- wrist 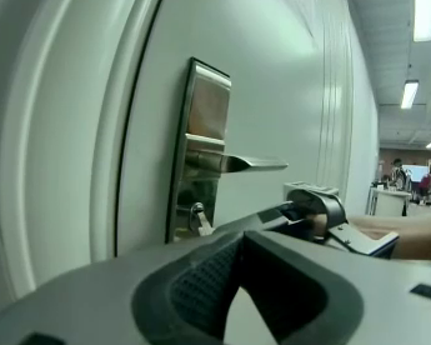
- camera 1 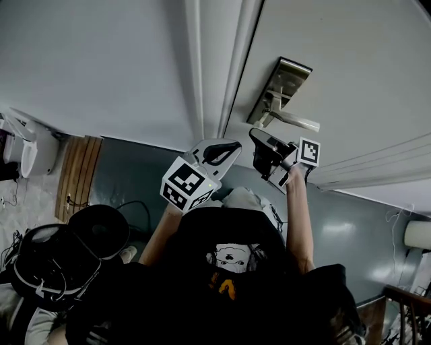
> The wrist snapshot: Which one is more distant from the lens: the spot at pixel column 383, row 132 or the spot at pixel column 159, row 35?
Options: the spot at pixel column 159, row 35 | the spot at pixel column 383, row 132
the spot at pixel column 383, row 132
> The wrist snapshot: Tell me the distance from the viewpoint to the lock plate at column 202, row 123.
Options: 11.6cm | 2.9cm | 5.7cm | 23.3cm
23.3cm
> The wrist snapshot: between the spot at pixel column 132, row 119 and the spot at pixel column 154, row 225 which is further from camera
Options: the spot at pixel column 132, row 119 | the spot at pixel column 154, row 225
the spot at pixel column 154, row 225
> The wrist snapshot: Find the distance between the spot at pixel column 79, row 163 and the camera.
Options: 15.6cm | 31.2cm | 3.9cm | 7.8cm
15.6cm
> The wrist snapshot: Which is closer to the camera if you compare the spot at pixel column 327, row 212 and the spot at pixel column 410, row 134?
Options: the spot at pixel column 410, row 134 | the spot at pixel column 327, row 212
the spot at pixel column 327, row 212
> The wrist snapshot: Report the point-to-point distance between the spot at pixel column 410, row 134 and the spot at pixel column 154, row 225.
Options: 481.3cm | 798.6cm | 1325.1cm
481.3cm
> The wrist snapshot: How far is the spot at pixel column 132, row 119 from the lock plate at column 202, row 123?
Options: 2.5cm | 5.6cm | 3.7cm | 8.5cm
8.5cm
